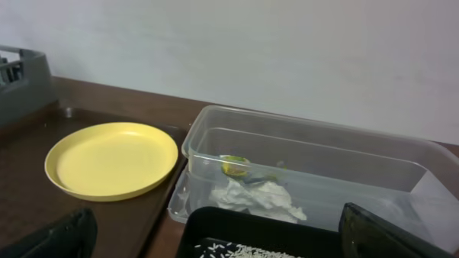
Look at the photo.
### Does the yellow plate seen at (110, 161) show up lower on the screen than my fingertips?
No.

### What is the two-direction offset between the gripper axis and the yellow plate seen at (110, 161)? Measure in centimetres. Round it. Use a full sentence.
Aligning the claw with the yellow plate seen at (110, 161) in the end effector's frame takes 16 centimetres left and 12 centimetres down.

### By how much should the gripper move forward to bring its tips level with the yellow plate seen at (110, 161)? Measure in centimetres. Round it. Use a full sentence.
Along where the gripper points, the separation between its tips and the yellow plate seen at (110, 161) is 26 centimetres.

